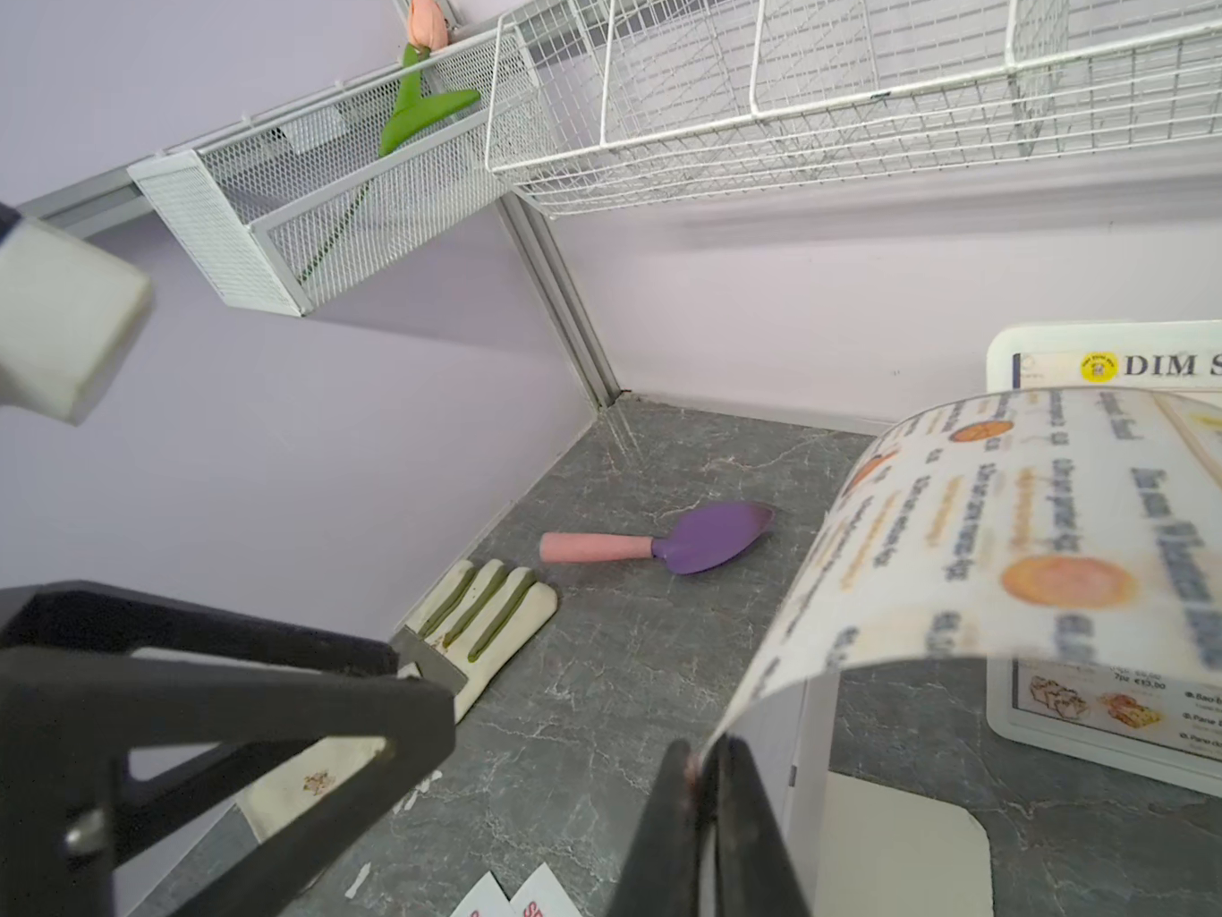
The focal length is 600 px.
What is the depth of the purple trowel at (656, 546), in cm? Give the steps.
True size: about 17.9 cm
Opposite edges: (569, 562), (767, 526)
Apparent size = sqrt((767 - 569)^2 + (562 - 526)^2) = 201 px
Depth = focal length * true size / apparent size = 600 * 17.9 / 201 = 53.4 cm
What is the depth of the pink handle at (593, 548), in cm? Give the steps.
True size: about 9.9 cm
Opposite edges: (540, 547), (651, 551)
Apparent size = sqrt((651 - 540)^2 + (551 - 547)^2) = 111 px
Depth = focal length * true size / apparent size = 600 * 9.9 / 111 = 53.5 cm
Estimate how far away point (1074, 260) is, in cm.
41.0
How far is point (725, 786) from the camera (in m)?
0.08
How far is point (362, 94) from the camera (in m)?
0.53
